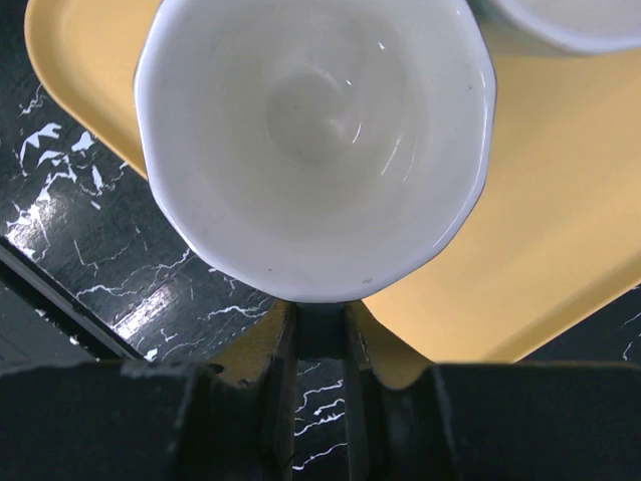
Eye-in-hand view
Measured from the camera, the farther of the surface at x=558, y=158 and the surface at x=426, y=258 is the surface at x=558, y=158.
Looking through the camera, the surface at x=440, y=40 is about 3 inches away.
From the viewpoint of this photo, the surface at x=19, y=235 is 9 inches away.
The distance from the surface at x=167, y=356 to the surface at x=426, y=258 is 9 inches.
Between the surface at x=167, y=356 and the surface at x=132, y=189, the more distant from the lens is the surface at x=167, y=356.
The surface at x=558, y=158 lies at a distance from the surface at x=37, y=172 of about 11 inches.
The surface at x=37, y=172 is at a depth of 9 inches.
